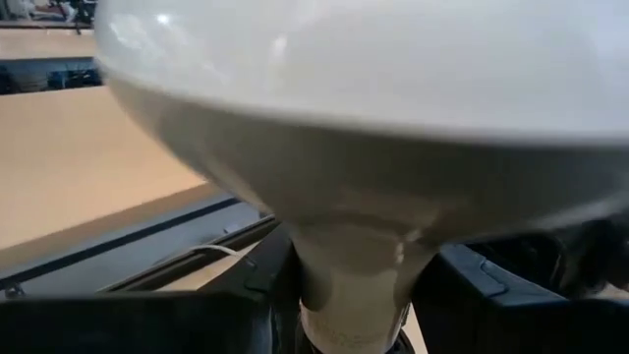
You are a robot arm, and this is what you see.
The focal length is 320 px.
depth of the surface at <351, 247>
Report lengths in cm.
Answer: About 6.6 cm from the camera.
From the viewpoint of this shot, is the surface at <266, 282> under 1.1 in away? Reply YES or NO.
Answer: NO
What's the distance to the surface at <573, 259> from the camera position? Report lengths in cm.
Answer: Around 14.6 cm.
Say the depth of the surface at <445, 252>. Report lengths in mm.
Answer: About 77 mm from the camera.
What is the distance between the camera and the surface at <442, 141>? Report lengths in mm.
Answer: Looks like 42 mm.
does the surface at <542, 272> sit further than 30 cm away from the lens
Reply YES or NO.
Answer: NO
